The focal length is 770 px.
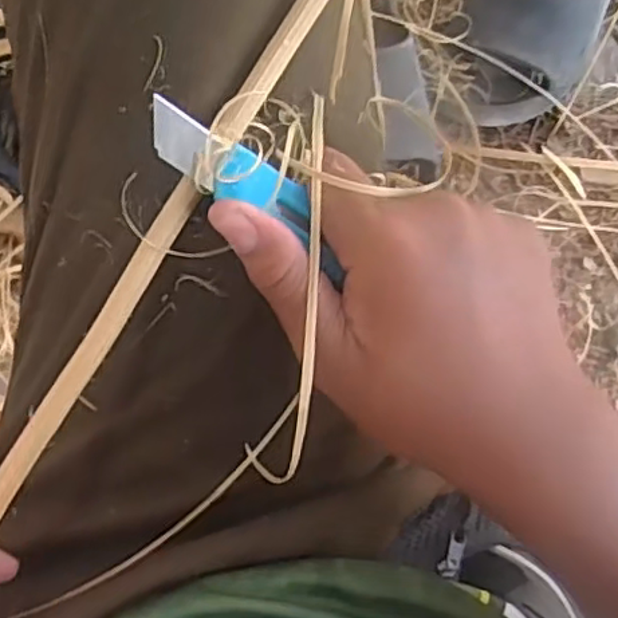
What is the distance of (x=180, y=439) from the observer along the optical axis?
30.7 centimetres

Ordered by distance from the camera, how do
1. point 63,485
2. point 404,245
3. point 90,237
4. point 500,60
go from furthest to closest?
point 500,60 > point 63,485 > point 90,237 > point 404,245

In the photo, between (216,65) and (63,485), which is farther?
(63,485)

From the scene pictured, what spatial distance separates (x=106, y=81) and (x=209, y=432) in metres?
0.135

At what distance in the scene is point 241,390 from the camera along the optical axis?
0.960 feet

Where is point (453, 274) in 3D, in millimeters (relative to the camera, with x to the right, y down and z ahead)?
(48, -12, 254)

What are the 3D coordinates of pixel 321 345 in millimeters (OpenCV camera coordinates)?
(4, 12, 264)

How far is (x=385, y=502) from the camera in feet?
1.089

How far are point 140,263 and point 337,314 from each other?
70mm

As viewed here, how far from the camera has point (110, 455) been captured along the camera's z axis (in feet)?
1.044

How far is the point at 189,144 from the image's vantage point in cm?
25.8

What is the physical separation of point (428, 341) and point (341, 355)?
30 mm

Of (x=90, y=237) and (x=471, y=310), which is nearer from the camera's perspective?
(x=471, y=310)

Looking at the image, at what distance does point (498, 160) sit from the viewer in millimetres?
723

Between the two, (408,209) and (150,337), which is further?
(150,337)

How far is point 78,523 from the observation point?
32.2cm

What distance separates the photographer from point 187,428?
304mm

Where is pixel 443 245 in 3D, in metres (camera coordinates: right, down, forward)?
(0.044, -0.021, 0.255)

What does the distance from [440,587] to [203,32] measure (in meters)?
0.231

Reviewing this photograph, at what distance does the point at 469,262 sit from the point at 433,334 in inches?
1.06

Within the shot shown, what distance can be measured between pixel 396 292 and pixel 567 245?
0.491 metres

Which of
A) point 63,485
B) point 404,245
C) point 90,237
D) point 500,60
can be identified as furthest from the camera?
point 500,60

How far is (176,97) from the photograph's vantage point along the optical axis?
10.30 inches
